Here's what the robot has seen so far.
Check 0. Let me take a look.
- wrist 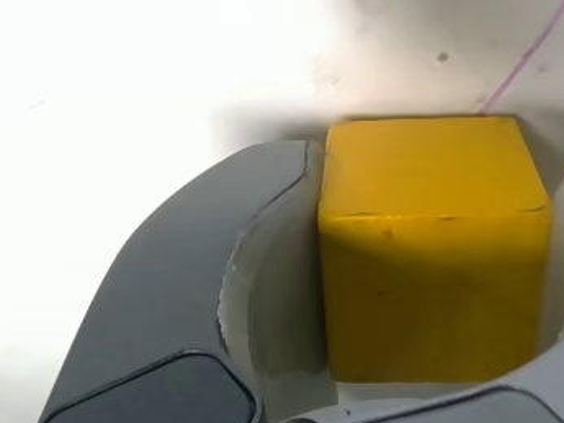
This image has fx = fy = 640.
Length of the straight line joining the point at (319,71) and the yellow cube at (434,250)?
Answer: 5.8 cm.
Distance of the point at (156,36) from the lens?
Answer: 14.6 cm.
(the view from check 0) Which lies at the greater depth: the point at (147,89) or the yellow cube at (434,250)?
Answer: The point at (147,89).
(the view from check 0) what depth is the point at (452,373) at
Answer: 11.6 cm.
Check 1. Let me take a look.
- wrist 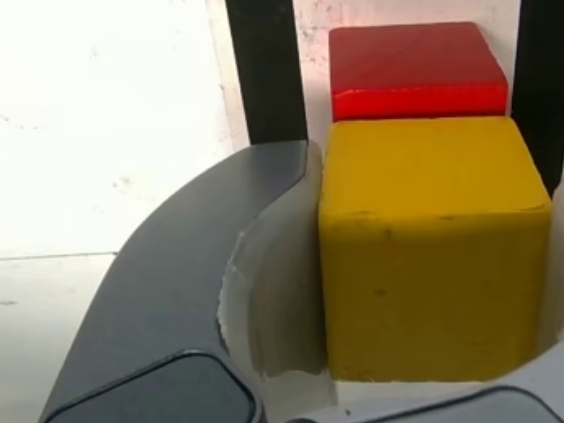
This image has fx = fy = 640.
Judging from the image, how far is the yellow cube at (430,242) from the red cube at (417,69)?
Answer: 5.9 cm.
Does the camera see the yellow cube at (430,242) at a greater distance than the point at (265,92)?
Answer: No.
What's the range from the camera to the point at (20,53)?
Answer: 18.5 cm.
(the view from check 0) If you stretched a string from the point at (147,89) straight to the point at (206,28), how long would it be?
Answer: 2.2 cm.
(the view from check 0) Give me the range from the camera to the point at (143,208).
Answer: 17.2 cm.
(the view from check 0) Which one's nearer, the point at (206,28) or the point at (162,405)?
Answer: The point at (162,405).
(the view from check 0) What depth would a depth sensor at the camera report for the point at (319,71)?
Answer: 14.5 cm.
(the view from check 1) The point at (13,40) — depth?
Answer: 18.3 cm.
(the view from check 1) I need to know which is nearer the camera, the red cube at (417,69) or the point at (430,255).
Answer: The point at (430,255).
